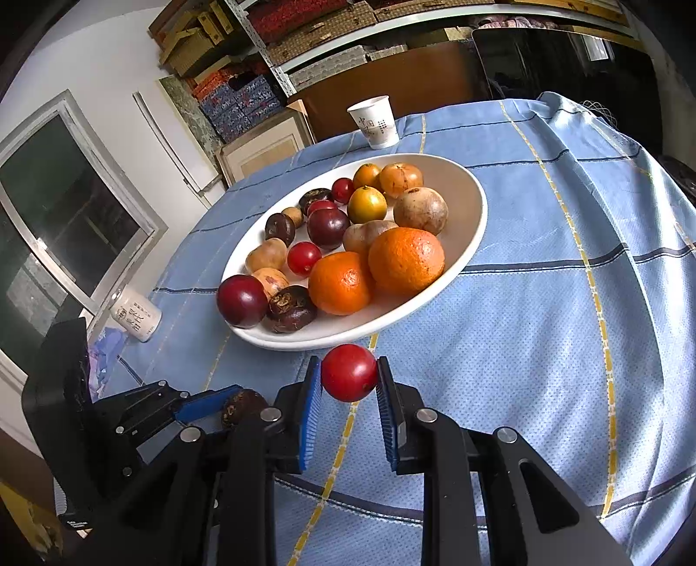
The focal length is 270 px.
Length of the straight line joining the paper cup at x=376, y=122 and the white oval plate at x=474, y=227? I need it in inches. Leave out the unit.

12.3

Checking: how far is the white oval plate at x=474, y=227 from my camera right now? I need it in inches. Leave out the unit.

6.4

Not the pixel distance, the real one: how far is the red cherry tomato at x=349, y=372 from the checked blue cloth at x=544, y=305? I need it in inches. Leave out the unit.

5.2

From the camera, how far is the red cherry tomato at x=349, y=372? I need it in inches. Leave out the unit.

4.4

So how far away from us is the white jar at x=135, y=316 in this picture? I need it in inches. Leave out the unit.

12.4

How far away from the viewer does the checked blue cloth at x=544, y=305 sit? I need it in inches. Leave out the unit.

5.5

